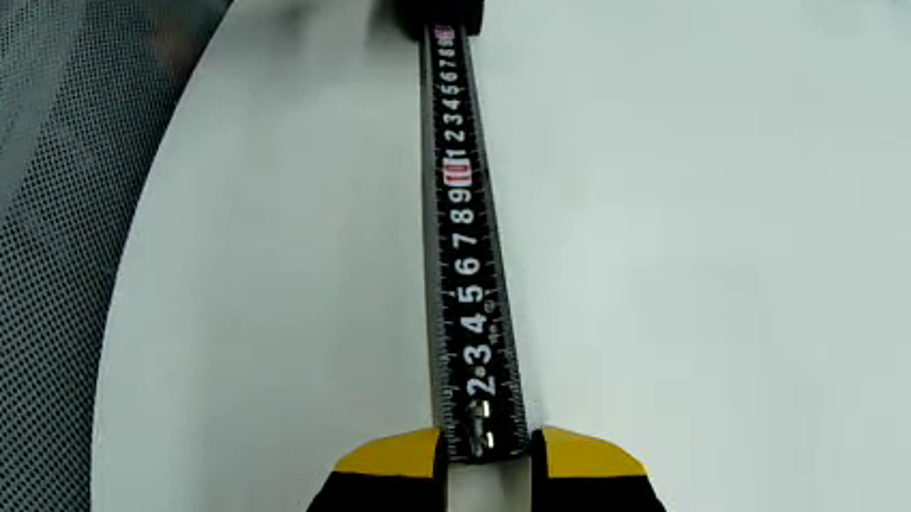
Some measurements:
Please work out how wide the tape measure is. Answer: about 2.4 cm
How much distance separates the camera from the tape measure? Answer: about 11.5 cm
